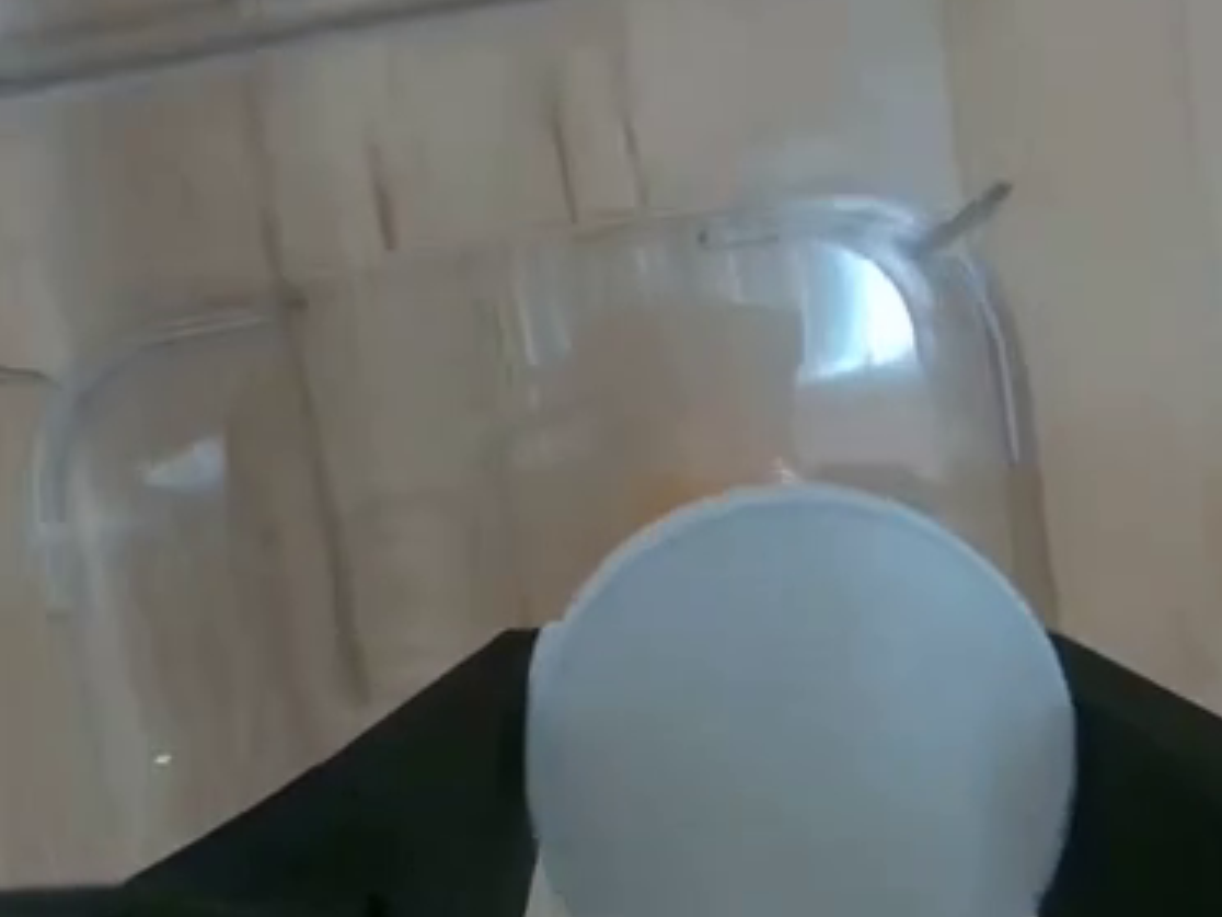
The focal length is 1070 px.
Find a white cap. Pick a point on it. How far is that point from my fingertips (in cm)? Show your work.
Where the fingertips would meet: at (734, 670), depth ≈ 10.9 cm
White cap: at (803, 734), depth ≈ 8.4 cm
Forward = object depth - fingertip depth = 8.4 - 10.9 = -2.5 cm
Right of the fingertips ≈ 0.3 cm
Down from the fingertips ≈ 0.1 cm
Distance = √(forward² + right² + down²) = √((-2.5)² + 0.3² + 0.1²) = 2.5 cm
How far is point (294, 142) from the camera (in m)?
0.154
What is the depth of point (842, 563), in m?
0.083
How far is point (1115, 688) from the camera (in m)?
0.088
